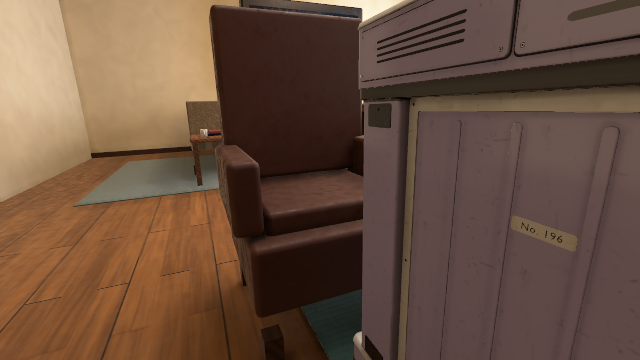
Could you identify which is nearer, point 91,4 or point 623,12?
point 623,12

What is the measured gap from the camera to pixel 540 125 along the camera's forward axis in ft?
1.053

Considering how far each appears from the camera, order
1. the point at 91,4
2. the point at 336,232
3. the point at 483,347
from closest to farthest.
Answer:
the point at 483,347 < the point at 336,232 < the point at 91,4

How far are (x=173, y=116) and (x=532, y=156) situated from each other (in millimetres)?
6161

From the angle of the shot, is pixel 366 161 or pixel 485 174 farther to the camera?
pixel 366 161

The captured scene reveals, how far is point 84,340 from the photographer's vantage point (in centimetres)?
105.5

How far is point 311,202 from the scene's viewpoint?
0.951 metres

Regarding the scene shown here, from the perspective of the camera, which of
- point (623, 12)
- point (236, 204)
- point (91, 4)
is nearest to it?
point (623, 12)

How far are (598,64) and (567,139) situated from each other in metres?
0.074

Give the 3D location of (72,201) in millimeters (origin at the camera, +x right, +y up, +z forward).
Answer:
(-2266, -197, 2708)

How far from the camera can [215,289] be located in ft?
4.374

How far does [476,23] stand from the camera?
0.347 m

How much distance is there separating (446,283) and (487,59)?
33.4 centimetres

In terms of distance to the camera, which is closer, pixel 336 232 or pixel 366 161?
pixel 366 161

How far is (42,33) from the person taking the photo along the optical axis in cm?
396.3

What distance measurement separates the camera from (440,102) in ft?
1.452

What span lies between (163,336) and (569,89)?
1.295 meters

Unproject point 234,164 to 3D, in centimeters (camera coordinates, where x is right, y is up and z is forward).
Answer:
(-22.7, 4.1, 78.5)

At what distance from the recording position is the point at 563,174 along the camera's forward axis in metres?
0.306

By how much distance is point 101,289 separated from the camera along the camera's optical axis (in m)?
1.356

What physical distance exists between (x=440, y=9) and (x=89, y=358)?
136.4 centimetres

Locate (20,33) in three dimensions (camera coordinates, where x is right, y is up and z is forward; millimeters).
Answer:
(-3472, 1698, 3428)

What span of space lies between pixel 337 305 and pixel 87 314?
1.007 m
